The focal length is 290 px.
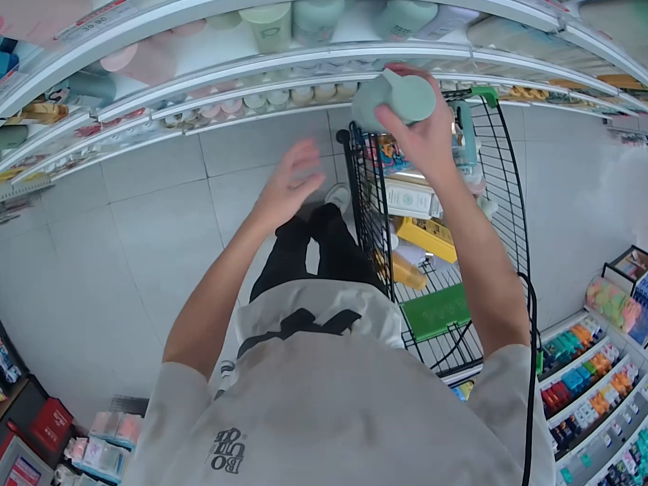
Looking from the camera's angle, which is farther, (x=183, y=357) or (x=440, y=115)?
(x=183, y=357)

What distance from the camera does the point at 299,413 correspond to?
257 millimetres

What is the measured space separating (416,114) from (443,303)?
76.9 cm

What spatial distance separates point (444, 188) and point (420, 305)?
0.670 m

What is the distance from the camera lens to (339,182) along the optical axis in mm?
1350

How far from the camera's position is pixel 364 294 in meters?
0.577

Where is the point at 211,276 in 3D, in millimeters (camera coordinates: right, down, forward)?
(-150, 46, 366)

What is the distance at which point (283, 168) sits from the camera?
41.0 centimetres

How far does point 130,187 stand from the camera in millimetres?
1227

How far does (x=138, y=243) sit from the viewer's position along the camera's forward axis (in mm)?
1353

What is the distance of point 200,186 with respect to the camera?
128.7cm

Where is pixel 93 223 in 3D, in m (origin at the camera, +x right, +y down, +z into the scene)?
(-1.316, -0.110, 1.267)

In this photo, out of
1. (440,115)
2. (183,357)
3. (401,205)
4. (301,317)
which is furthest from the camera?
(401,205)

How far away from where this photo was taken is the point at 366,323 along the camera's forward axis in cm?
50.9

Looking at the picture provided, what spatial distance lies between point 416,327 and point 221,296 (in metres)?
0.677

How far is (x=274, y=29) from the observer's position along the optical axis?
0.353 m

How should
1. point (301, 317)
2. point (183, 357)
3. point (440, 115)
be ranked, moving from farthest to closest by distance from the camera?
point (301, 317) > point (183, 357) > point (440, 115)

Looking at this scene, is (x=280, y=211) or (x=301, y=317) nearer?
(x=280, y=211)

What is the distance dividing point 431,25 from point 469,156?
36.5 centimetres

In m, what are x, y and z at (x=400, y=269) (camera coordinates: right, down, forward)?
(0.245, 0.084, 0.898)

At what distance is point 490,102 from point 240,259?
0.672m

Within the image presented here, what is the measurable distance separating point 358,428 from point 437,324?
0.694 m

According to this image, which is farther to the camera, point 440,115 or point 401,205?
point 401,205
